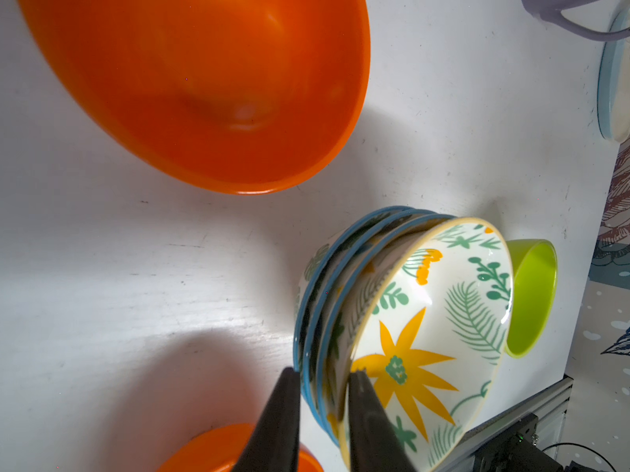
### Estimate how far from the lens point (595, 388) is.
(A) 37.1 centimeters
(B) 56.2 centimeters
(B) 56.2 centimeters

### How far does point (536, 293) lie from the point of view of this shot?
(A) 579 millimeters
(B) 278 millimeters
(B) 278 millimeters

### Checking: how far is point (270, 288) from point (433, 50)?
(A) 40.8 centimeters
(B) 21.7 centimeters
(B) 21.7 centimeters

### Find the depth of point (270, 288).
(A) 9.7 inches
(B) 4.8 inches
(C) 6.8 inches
(C) 6.8 inches

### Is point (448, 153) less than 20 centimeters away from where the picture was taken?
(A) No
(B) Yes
(A) No

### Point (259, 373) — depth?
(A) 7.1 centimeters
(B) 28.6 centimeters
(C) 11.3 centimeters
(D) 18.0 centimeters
(D) 18.0 centimeters

